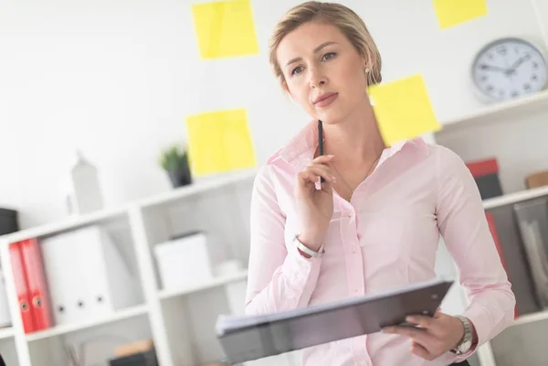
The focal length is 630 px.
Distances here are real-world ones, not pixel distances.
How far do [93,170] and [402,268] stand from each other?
1465 mm

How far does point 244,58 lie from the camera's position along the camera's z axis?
2.13 meters

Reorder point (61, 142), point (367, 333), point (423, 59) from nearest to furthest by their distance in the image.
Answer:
point (367, 333), point (423, 59), point (61, 142)

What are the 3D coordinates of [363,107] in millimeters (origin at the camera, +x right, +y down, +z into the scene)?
(161, -135, 1120)

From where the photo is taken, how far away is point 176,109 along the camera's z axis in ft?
7.39

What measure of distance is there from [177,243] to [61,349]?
658 mm

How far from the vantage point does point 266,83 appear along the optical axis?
210cm

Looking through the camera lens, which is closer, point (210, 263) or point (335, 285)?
point (335, 285)

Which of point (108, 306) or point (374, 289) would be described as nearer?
point (374, 289)

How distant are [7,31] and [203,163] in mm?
1280

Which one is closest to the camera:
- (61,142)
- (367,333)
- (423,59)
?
(367,333)

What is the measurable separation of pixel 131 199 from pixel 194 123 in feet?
2.10

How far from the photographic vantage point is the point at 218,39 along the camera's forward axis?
4.72 ft

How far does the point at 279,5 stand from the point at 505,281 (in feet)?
4.09

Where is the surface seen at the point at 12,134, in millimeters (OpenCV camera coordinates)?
(-1010, -185, 2414)

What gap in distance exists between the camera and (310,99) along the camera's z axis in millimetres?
1108

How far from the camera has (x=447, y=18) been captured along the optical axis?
4.74 ft

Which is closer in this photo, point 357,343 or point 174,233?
point 357,343

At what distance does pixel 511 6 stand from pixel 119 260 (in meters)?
1.53

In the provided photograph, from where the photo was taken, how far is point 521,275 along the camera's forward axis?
1.75 metres

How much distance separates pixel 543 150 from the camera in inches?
73.6

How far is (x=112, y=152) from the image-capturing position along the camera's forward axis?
2.31 m

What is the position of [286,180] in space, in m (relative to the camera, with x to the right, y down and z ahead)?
(0.02, 0.00, 1.12)
